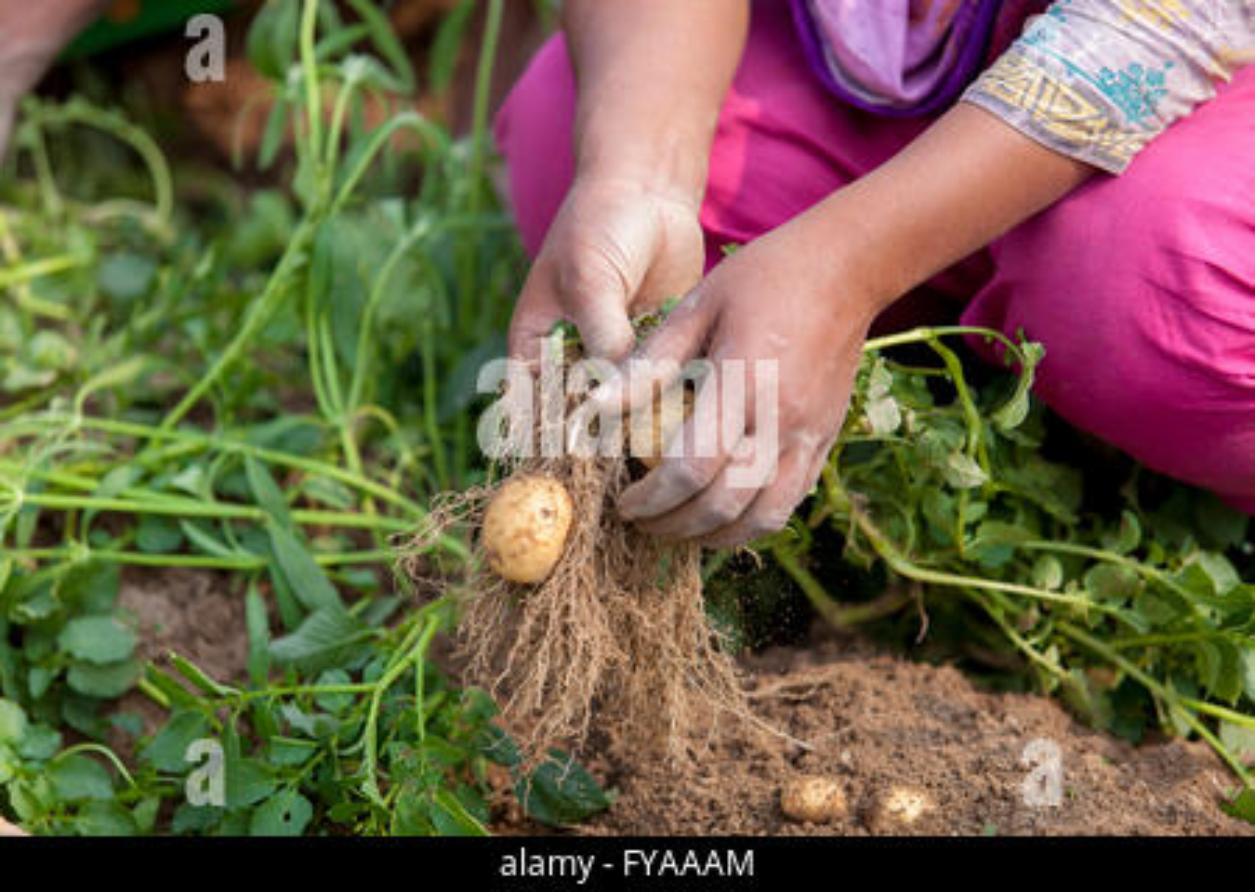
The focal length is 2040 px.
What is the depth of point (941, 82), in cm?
100.9
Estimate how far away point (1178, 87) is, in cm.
91.4
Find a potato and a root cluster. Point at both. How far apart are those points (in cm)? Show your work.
Potato: pixel (528, 528), depth ≈ 88.9 cm
Root cluster: pixel (592, 628), depth ≈ 91.4 cm
Gap across the image ≈ 5.4 cm
Depth gap = 91.4 − 88.9 = 2.5 cm
Total distance = √(gap across the image² + depth gap²) = √(5.4² + 2.5²) = 6.0 cm
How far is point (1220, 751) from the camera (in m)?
0.976
